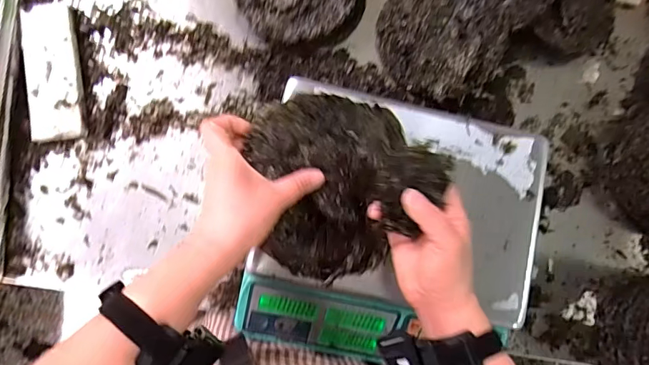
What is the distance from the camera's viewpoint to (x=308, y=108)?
44.9 cm

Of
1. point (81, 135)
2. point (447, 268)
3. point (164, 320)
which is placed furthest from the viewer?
point (81, 135)

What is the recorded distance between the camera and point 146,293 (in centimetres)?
35.7

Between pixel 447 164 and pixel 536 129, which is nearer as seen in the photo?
pixel 447 164

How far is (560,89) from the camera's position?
0.762m

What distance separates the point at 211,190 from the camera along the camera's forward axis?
0.402m

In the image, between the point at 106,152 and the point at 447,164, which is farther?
the point at 106,152

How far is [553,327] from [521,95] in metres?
0.381

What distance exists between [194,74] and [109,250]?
11.59 inches

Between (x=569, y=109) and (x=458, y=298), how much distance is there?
51.7 centimetres

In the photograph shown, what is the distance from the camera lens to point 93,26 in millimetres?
687

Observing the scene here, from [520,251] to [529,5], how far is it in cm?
41.4

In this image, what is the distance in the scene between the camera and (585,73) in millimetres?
770

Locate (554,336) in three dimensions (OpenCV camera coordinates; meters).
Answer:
(0.366, 0.244, 0.713)

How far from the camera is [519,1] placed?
708mm

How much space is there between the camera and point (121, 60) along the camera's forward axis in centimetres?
68.8

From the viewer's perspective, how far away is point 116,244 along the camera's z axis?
25.95 inches

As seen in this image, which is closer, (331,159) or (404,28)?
(331,159)

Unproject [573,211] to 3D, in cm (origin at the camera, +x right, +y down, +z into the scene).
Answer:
(41.2, 4.8, 74.0)

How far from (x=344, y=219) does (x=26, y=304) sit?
1.158 meters

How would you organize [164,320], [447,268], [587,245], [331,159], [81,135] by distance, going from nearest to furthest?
[164,320] → [447,268] → [331,159] → [81,135] → [587,245]

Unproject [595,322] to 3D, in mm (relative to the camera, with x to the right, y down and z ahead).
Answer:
(430, 222, 711)

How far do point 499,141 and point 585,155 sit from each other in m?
0.312
